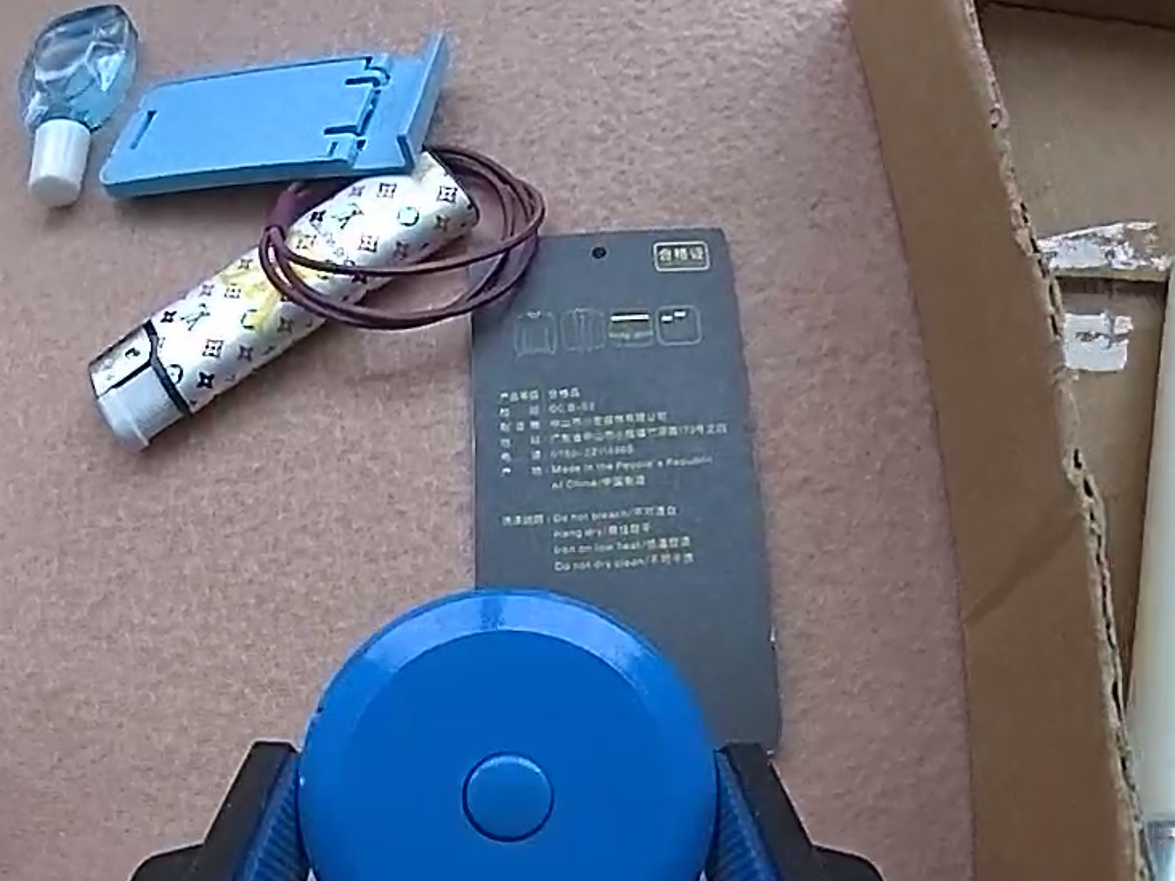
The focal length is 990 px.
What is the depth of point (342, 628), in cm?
16.9
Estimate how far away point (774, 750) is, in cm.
15.1
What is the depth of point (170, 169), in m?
0.19
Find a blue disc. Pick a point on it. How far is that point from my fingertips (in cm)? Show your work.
Where the fingertips would meet: at (510, 785), depth ≈ 12.9 cm
Blue disc: at (501, 763), depth ≈ 10.7 cm
Ahead = object depth - fingertip depth = 10.7 - 12.9 = -2.2 cm
Right of the fingertips ≈ -0.1 cm
Down from the fingertips ≈ -0.9 cm
Straight-line distance = sqrt(ahead^2 + right^2 + down^2) = sqrt((-2.2)^2 + (-0.1)^2 + (-0.9)^2) = 2.4 cm
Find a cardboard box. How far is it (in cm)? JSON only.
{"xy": [1135, 31], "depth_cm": 18.2}
